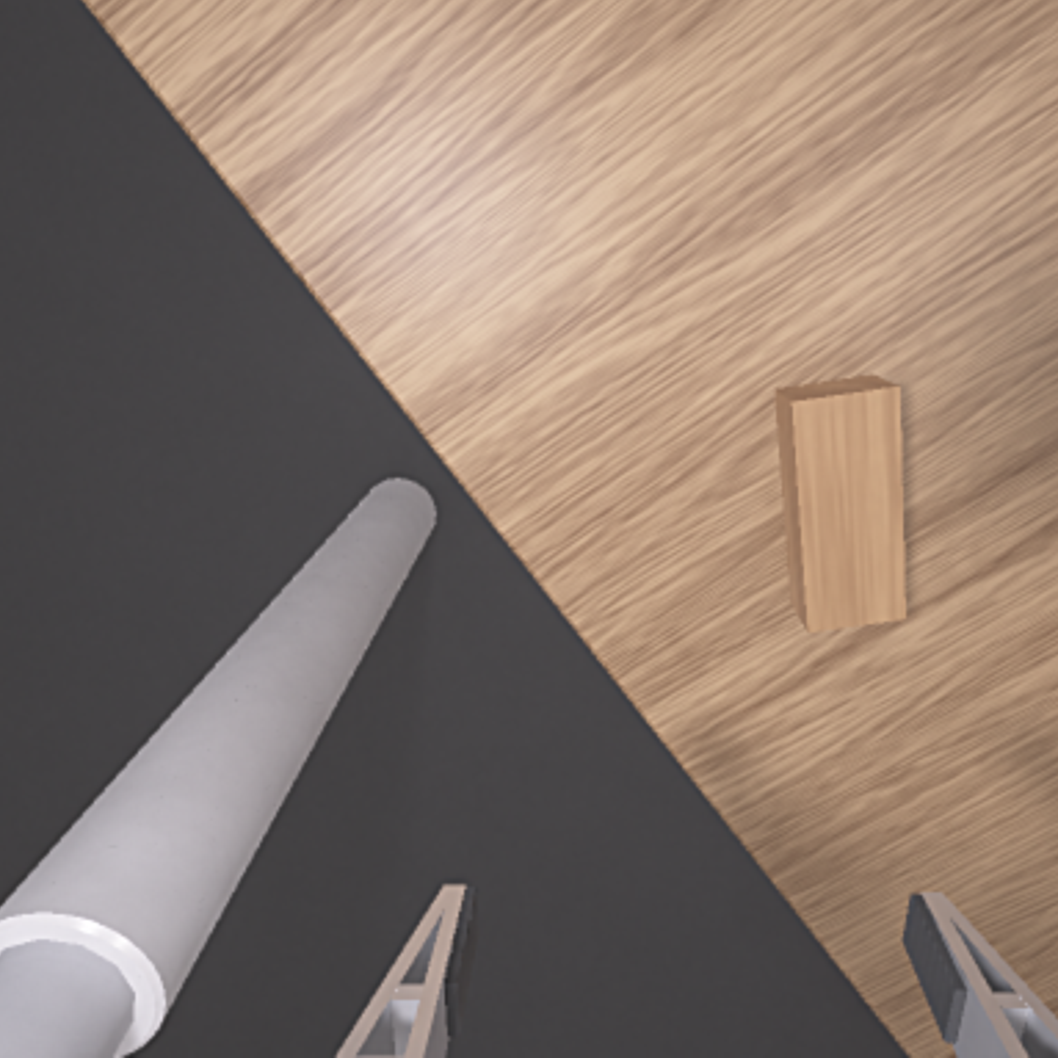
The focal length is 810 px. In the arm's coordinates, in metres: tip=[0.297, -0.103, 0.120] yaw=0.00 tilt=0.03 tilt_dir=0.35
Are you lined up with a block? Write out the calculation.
Block: at (843, 501)
Where the gripper would land: (632, 541)
Error right in the image ~ 0.074 m
Error up in the image ~ 0.026 m
Image right, in the arm's axes = (cos(yaw), sin(yaw)) = (cos(0.00), sin(0.00)) = (1.000, 0.000)
Image up, in the arm's axes = (-sin(yaw), cos(yaw)) = (0.000, 1.000)
Move = error right * image right + error up * image up = 0.074 * (1.000, 0.000) + 0.026 * (0.000, 1.000) = (0.074, 0.026) m
Target = tip + move = (0.297, -0.103) + (0.074, 0.026) = (0.371, -0.077) m
Distance to move = sqrt(0.074**2 + 0.026**2) = 0.078 m
Lined up (within 0.02 m)? 0.078 >= 0.02, so no
